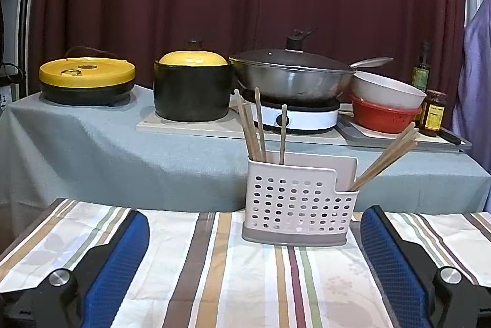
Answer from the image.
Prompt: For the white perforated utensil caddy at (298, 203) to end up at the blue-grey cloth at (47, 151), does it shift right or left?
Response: Left.

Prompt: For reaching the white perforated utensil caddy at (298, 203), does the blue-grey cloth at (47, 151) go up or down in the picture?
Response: Down.

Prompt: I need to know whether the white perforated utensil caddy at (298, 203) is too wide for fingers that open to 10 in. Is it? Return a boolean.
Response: False

